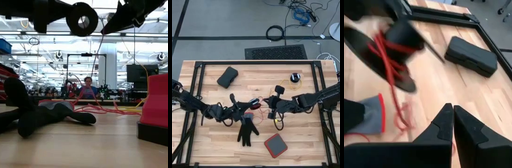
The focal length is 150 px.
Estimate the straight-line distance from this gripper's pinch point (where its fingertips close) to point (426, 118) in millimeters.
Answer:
214

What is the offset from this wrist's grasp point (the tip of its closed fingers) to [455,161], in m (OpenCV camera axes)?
(0.032, 0.124, 0.166)

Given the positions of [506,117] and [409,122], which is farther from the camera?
[506,117]

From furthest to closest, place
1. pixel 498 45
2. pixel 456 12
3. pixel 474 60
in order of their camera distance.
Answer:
1. pixel 498 45
2. pixel 456 12
3. pixel 474 60

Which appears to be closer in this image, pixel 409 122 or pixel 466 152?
pixel 466 152

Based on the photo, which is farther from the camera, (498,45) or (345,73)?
(498,45)

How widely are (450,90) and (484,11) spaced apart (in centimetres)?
304.5

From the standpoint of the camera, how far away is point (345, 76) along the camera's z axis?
330 mm

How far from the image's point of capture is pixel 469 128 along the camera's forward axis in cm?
6.9

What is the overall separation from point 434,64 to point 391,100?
167mm

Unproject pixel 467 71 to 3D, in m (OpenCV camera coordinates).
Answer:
(0.117, -0.037, 0.441)

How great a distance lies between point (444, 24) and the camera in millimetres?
576

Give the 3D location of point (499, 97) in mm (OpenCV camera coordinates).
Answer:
(201, 37, 409)

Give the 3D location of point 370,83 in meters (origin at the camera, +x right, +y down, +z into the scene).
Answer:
(-0.123, -0.001, 0.335)

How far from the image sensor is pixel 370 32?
1.435 feet

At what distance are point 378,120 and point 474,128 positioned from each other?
229mm

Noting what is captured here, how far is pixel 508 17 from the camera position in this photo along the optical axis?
9.375 ft

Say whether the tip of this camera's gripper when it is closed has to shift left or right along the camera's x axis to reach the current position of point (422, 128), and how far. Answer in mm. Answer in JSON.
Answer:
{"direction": "left", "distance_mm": 30}

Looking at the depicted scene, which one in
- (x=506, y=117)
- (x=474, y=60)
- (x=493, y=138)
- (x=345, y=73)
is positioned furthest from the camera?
(x=474, y=60)

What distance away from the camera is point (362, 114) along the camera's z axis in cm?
27.0

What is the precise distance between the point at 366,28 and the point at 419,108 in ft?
0.96

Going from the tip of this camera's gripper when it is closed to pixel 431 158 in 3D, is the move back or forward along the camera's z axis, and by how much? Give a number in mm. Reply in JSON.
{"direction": "back", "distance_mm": 72}

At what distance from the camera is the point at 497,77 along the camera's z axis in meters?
0.46

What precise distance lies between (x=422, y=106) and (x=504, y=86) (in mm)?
272

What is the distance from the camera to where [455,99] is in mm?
365

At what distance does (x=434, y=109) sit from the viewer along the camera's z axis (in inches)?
13.08

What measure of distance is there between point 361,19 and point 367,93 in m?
0.19
